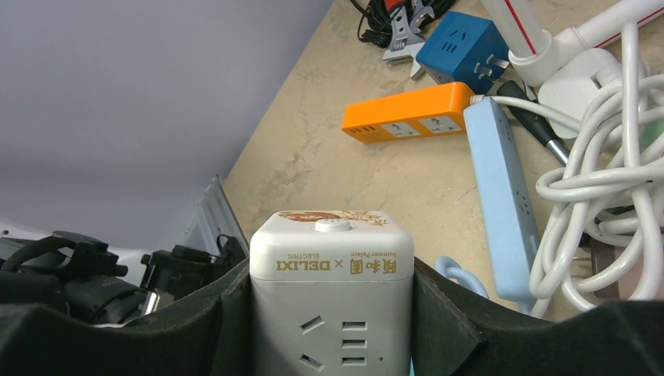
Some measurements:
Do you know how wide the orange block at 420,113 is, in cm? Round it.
~5cm
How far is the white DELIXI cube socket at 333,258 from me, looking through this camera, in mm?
~99mm
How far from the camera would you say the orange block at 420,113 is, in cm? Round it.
~34cm
